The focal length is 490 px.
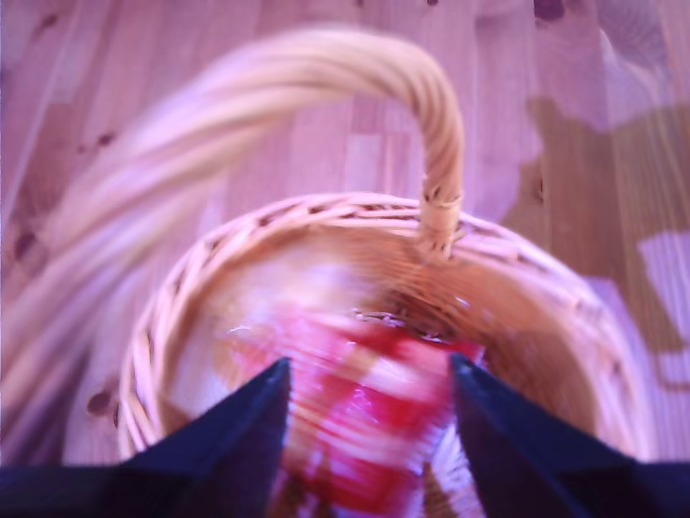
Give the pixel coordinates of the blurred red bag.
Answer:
(367, 409)

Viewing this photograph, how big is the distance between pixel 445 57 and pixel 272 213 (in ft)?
0.753

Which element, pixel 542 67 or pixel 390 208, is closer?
pixel 390 208

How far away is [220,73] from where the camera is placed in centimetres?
41.0

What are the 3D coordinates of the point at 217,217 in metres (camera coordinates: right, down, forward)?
(-0.101, -0.035, 0.363)

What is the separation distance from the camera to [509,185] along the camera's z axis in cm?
33.5

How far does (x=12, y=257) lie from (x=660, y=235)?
0.465 metres

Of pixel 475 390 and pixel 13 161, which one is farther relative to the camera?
pixel 13 161

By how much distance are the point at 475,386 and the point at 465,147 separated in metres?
0.271

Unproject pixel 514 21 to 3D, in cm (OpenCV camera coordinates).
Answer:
(12.6, -18.9, 38.0)

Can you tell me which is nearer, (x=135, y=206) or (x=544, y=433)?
(x=544, y=433)

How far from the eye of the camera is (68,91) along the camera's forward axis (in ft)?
1.421

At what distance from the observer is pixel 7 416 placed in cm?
33.7

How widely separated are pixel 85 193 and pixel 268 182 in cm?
15.2

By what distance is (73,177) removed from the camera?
399 millimetres

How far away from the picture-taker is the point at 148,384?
21.0 cm

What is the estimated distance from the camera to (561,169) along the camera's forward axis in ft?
1.091

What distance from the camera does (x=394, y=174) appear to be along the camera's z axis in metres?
0.351
